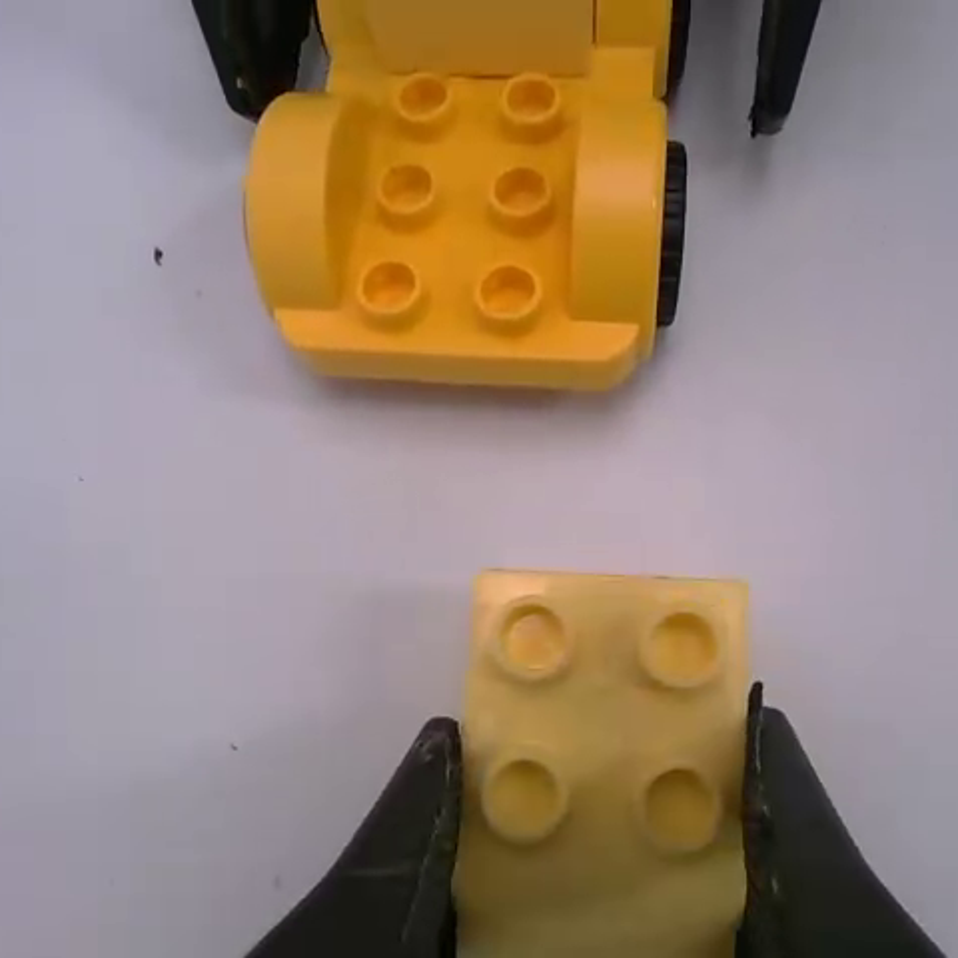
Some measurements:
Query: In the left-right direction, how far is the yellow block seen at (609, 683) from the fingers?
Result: Right by 4 mm
